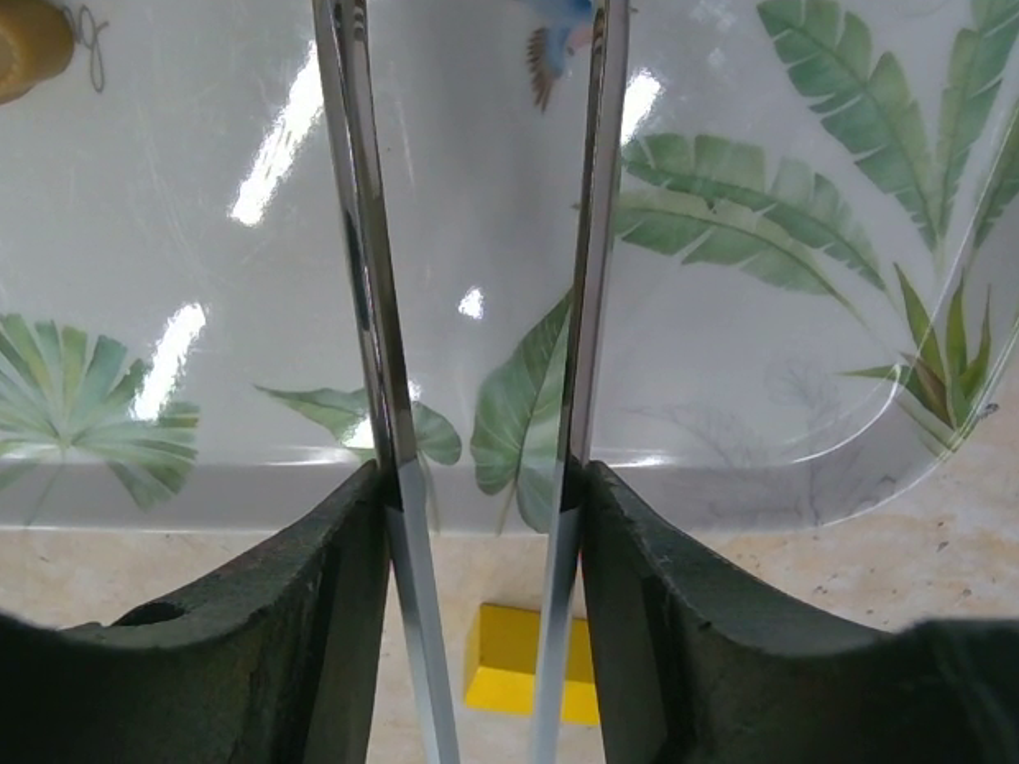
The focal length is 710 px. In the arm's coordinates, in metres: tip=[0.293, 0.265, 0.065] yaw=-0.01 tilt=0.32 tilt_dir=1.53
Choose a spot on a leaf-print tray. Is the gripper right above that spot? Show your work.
Leaf-print tray: at (87, 370)
Spot straight below the gripper: (488, 369)
Offset right in the picture ~ -0.104 m
Offset up in the picture ~ -0.001 m
Picture right, in the arm's axes = (cos(yaw), sin(yaw)) = (cos(-0.01), sin(-0.01)) = (1.000, -0.010)
Picture up, in the arm's axes = (-sin(yaw), cos(yaw)) = (0.010, 1.000)
Move = offset right * picture right + offset up * picture up = -0.104 * (1.000, -0.010) + (-0.001) * (0.010, 1.000) = (-0.104, 0.000) m
New position = tip + move = (0.293, 0.265) + (-0.104, 0.000) = (0.189, 0.265) m
Length of the move = sqrt((-0.104)**2 + 0.000**2) = 0.104 m
Lined up (within 0.02 m)? 0.104 >= 0.02, so no
